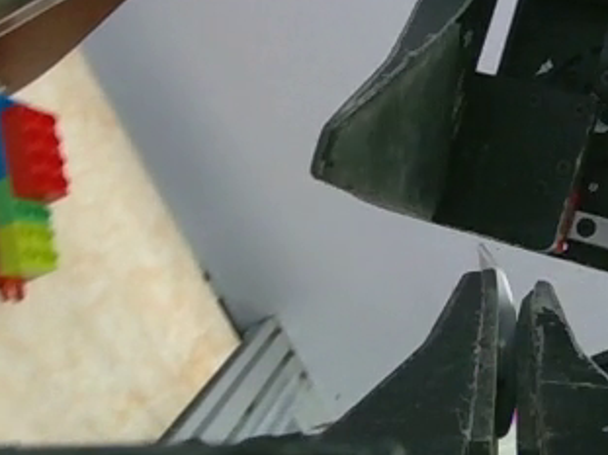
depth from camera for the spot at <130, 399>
0.725 metres

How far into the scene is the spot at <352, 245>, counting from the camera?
0.897 metres

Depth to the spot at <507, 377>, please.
0.098 metres

